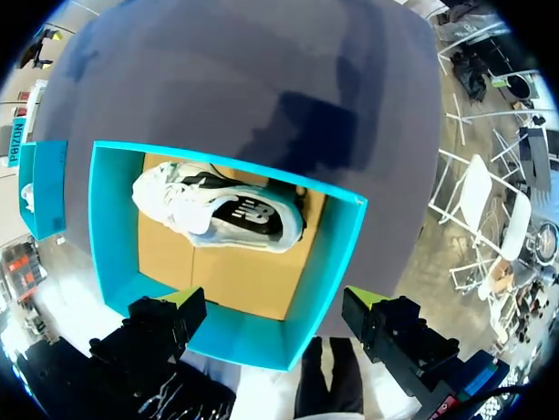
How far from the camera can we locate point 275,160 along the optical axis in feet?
1.030

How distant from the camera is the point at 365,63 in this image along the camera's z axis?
10.83 inches

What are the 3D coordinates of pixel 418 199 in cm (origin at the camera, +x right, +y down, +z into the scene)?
(29.0, -2.4, 32.8)

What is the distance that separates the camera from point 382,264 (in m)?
0.353

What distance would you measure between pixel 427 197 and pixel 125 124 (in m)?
0.678

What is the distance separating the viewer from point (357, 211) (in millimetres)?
192

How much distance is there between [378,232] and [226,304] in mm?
342

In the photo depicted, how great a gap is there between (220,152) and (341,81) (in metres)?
0.258

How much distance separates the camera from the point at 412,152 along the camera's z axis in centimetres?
31.0

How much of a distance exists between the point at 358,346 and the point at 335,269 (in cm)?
186.8

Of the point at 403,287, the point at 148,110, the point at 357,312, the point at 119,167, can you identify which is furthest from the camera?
the point at 403,287

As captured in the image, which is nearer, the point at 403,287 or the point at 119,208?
the point at 119,208

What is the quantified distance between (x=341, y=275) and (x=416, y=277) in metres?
1.541

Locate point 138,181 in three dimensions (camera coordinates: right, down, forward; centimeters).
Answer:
(-23.3, -5.0, 25.4)

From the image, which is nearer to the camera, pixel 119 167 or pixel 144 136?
pixel 119 167

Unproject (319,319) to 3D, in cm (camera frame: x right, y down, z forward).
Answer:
(5.2, 13.8, 21.4)

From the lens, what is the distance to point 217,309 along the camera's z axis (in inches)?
13.66

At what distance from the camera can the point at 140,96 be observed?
28.2 cm

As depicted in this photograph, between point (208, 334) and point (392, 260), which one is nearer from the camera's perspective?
point (208, 334)

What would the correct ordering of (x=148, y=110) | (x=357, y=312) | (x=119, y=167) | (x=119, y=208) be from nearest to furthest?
(x=357, y=312), (x=119, y=167), (x=119, y=208), (x=148, y=110)

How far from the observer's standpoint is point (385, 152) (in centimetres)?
31.1

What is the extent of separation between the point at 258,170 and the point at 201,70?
0.283 meters

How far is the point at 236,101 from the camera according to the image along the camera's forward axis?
29.4 centimetres
